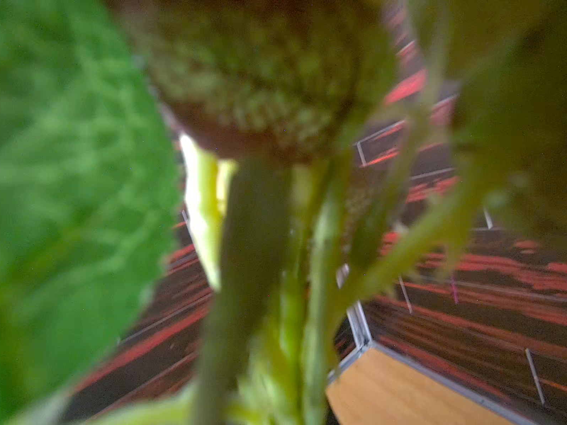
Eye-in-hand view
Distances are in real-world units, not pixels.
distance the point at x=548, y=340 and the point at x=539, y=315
~0.041 m
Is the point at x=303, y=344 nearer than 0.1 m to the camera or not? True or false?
True
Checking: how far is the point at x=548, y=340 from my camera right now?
~0.414 m
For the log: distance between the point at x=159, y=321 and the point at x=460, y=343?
~0.717 m
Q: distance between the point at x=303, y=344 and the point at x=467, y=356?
~0.686 m
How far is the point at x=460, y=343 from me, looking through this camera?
~0.558 m
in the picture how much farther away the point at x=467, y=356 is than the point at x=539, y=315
~0.141 m
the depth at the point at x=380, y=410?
~0.604 m
